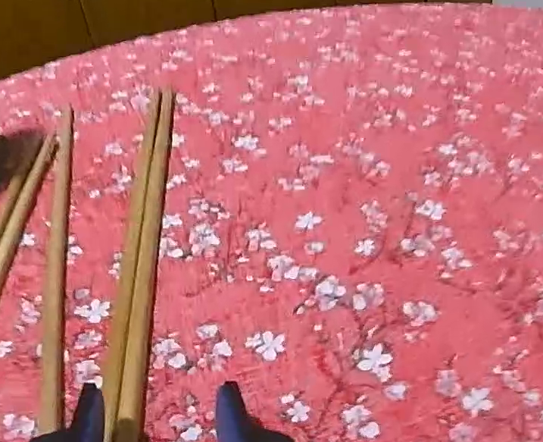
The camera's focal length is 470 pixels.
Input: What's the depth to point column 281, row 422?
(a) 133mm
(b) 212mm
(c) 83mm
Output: (a)
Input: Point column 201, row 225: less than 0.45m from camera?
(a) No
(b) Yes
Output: (b)
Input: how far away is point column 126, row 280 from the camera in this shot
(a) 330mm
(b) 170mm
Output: (b)
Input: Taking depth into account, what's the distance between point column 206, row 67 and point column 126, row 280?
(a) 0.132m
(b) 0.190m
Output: (b)
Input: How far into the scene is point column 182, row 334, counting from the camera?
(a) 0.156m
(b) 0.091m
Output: (a)
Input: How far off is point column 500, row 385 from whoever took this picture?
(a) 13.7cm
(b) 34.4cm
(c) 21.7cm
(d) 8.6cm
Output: (a)
